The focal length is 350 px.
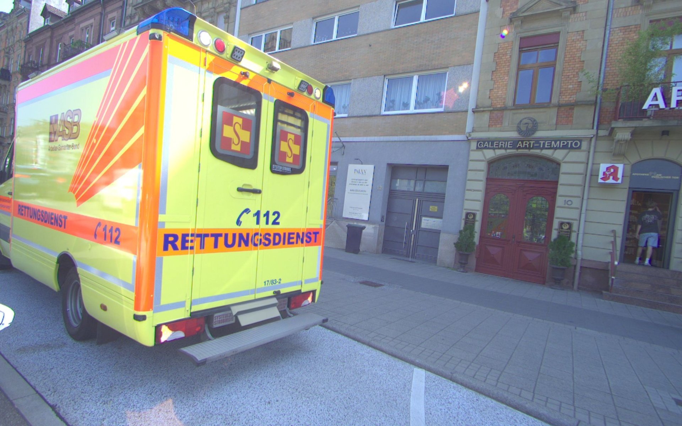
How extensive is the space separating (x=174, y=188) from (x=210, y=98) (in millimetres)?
741

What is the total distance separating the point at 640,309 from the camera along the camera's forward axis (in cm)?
831

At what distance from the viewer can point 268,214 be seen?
3.39m

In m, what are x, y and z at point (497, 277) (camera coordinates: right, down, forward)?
(5.09, 1.74, 11.53)

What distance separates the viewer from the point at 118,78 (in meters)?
2.78

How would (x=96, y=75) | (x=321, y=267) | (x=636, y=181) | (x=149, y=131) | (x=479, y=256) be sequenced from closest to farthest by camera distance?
(x=149, y=131), (x=96, y=75), (x=321, y=267), (x=636, y=181), (x=479, y=256)

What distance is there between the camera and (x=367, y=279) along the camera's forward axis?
842cm

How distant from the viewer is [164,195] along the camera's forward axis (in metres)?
2.48

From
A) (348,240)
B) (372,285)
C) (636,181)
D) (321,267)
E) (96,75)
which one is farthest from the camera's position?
(348,240)

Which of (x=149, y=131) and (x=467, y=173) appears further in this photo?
(x=467, y=173)

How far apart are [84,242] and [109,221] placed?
51 centimetres

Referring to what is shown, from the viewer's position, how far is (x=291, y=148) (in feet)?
11.3

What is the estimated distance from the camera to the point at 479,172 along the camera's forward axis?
12.0 meters

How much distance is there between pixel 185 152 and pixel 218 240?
29.2 inches

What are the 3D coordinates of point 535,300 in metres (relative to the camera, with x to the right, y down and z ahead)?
(4.48, 1.74, 8.13)

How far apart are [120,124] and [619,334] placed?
7.50m

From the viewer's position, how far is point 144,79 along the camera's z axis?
248cm

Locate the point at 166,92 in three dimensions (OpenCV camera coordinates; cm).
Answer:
(-131, -94, 262)

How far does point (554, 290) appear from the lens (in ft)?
33.1

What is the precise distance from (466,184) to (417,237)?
2.76m

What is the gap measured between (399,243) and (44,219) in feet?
39.1

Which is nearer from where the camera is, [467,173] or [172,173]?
[172,173]
